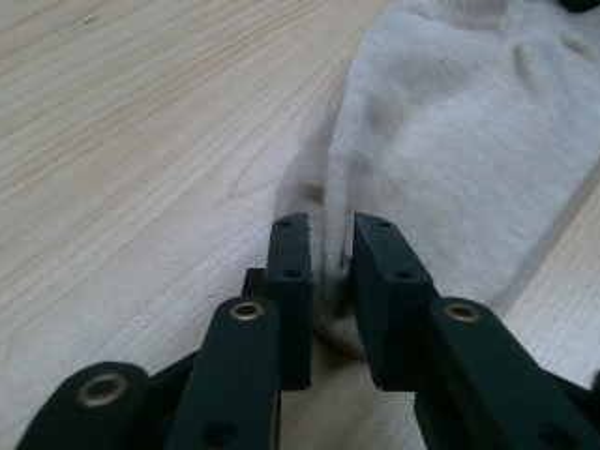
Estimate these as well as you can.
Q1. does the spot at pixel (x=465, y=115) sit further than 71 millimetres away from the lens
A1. yes

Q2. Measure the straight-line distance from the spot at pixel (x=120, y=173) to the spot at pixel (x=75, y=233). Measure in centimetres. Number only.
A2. 2.4

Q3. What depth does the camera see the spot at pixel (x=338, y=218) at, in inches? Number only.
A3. 4.0

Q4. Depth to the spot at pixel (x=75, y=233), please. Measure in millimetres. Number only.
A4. 123

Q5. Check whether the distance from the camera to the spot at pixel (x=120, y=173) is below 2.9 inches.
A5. no

